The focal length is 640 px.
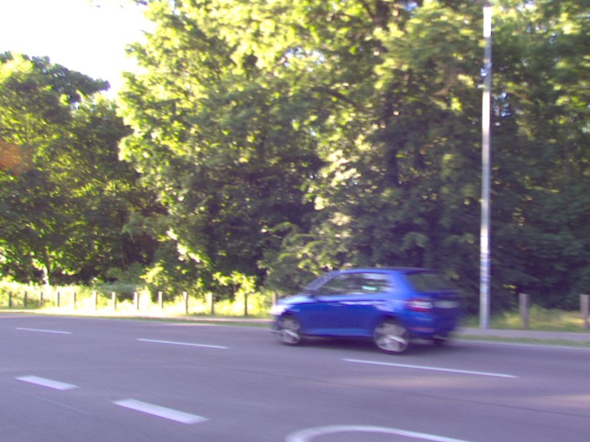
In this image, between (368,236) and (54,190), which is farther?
(54,190)

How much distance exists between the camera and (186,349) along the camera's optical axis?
11.8 m

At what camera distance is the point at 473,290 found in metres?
9.66

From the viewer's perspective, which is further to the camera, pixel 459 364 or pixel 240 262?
pixel 240 262

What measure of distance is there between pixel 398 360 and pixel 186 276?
20376 mm

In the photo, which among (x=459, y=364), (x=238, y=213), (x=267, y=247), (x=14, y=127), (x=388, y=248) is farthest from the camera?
(x=14, y=127)

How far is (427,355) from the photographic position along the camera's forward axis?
10.1 metres

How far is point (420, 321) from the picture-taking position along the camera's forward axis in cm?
1020

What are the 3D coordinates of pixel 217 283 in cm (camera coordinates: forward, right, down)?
(2838, -331, 267)

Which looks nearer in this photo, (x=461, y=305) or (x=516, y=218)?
(x=461, y=305)

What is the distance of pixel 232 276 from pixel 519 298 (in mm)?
19224

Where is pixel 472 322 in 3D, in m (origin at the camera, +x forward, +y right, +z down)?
(9.50, 2.72, 1.50)

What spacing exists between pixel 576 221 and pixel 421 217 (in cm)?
502

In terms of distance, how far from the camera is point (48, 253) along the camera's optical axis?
36.6 metres

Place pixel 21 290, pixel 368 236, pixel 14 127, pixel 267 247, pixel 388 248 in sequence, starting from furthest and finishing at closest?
pixel 21 290 > pixel 14 127 > pixel 267 247 > pixel 368 236 > pixel 388 248

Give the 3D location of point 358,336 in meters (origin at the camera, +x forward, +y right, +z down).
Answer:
(11.10, 1.14, 1.97)

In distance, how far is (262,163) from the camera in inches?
1265

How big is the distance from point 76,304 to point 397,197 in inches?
722

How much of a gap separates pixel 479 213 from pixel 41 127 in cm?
2602

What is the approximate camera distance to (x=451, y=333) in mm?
9765

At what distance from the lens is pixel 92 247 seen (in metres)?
37.2

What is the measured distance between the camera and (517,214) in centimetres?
2104

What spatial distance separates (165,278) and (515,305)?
20.9 m
